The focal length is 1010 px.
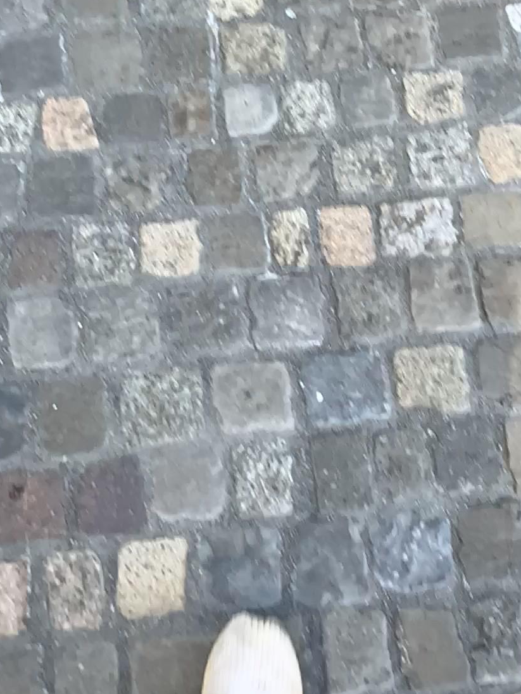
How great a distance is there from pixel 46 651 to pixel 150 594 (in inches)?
5.2

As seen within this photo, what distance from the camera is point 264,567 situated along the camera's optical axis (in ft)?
4.01

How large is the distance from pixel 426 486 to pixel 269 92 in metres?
0.59

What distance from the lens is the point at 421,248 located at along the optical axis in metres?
1.37

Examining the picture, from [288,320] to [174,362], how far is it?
159 mm

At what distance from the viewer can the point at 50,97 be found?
4.59 feet

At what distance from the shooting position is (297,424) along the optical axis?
4.19ft

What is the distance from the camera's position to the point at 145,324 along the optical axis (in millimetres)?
1308

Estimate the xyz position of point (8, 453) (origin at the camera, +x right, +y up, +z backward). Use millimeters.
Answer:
(-310, -130, -1246)

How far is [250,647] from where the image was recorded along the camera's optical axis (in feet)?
3.76

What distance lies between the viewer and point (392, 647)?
1.20 metres

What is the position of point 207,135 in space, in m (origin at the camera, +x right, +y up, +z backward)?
(-0.07, 0.30, -1.40)

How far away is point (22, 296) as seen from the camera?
1.31 m

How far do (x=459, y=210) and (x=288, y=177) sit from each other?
0.79ft

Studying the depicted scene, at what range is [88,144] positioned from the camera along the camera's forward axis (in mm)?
1381

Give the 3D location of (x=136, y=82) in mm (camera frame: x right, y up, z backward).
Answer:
(-177, 376, -1418)
